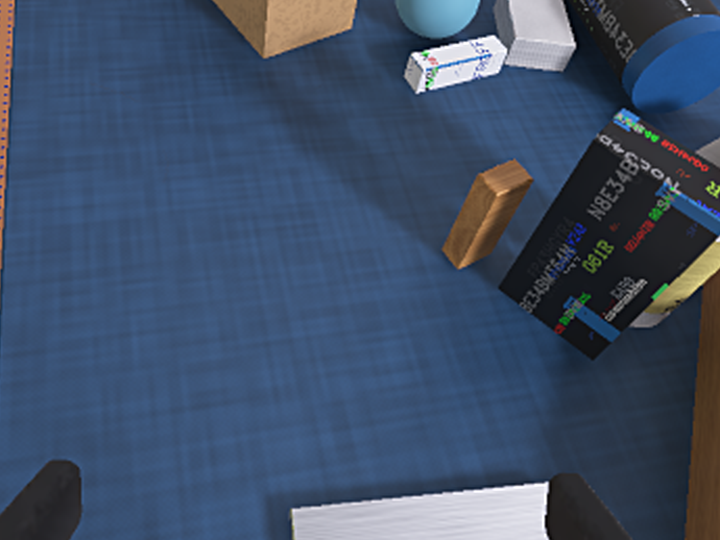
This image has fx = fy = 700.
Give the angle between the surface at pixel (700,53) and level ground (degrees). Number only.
90
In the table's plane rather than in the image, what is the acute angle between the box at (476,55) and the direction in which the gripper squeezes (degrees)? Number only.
27
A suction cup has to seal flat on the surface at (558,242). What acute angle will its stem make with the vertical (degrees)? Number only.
90
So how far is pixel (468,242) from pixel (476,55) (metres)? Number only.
0.15
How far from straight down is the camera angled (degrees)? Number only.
34
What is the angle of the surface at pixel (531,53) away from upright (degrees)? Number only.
0
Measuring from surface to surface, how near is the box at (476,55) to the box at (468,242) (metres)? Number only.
0.11
